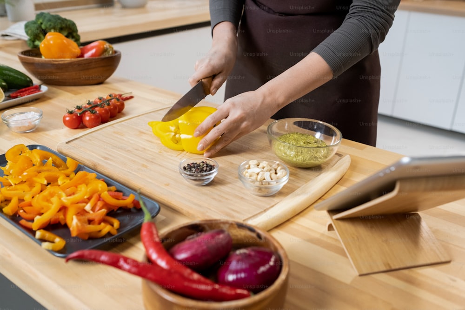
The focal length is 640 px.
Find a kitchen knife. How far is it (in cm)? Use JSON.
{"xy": [189, 100], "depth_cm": 115.0}
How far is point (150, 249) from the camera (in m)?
0.764
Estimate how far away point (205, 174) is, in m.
0.993
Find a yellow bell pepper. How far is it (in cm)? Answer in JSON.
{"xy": [182, 129], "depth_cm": 112.1}
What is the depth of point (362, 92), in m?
1.335
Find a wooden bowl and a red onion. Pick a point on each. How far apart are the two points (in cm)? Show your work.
Wooden bowl: pixel (69, 69), depth: about 140.2 cm
Red onion: pixel (250, 268), depth: about 74.9 cm
Offset across the image: about 50.0 cm
Depth offset = 140.2 - 74.9 = 65.3 cm
Distance = sqrt(offset across the image^2 + depth offset^2) = sqrt(50.0^2 + 65.3^2) = 82.2 cm
